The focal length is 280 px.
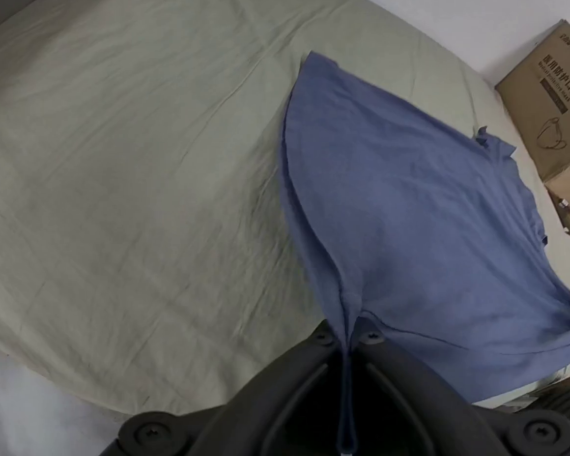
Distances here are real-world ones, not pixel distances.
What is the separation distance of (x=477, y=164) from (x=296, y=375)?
571mm

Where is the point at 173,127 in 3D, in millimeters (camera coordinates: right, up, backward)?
(-127, 106, -284)

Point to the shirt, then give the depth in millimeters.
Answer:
(409, 210), 335 millimeters

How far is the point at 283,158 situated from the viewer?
1.002 ft

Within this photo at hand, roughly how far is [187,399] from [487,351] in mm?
347

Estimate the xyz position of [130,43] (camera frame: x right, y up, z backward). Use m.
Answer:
(-0.241, 0.253, -0.314)

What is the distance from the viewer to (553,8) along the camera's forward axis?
0.490m

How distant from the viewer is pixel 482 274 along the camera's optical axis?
32.9 cm

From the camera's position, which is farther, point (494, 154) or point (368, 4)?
point (368, 4)

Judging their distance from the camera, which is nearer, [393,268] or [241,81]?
[393,268]

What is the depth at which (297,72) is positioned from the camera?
39.1 cm

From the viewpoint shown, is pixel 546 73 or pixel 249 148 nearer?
pixel 249 148

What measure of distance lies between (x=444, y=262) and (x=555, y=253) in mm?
507

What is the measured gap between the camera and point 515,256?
1.233 ft

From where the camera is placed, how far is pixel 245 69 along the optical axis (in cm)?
35.8

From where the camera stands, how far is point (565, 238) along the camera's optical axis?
21.75 inches

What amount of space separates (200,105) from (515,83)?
1271 mm

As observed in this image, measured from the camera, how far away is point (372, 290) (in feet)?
0.877
